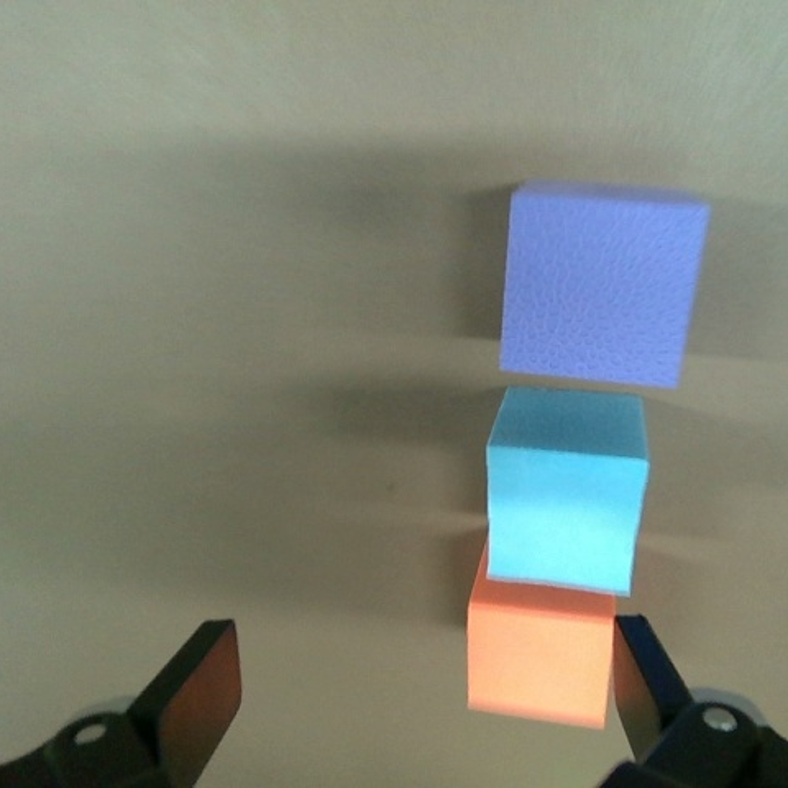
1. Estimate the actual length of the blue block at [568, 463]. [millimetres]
82 mm
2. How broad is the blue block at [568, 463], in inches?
2.2 in
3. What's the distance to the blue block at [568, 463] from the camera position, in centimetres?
23.4 cm
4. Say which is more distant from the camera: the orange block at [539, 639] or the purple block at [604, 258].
The orange block
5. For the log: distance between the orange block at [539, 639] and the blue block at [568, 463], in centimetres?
8.8 cm
